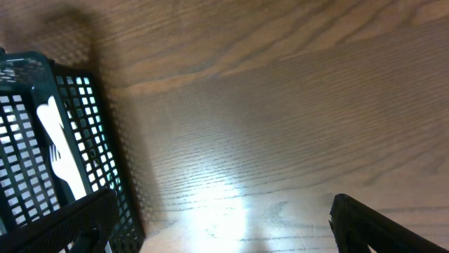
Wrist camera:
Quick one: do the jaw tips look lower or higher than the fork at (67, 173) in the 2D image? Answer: Lower.
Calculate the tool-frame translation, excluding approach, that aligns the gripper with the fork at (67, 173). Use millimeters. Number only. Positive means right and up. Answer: [-223, -126]
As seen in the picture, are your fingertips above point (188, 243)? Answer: Yes.
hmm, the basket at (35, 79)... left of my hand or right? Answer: left
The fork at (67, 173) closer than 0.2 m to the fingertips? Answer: No.
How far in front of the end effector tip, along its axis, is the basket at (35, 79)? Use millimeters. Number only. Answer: 218
